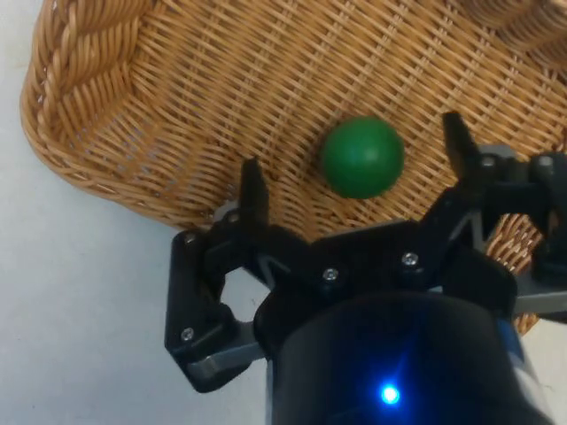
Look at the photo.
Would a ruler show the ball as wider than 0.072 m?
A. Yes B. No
B
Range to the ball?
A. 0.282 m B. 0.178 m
A
